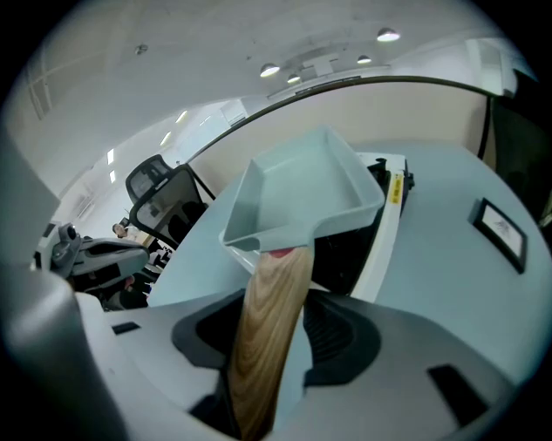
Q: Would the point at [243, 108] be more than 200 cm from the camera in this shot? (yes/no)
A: yes
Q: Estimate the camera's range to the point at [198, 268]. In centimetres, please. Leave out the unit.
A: 32.8
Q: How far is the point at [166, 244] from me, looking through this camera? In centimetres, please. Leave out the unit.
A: 70.3
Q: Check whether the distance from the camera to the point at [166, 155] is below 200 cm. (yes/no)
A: no
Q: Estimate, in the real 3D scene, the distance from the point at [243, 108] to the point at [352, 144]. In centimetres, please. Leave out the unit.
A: 513.1
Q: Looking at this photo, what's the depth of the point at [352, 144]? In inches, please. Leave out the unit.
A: 18.7
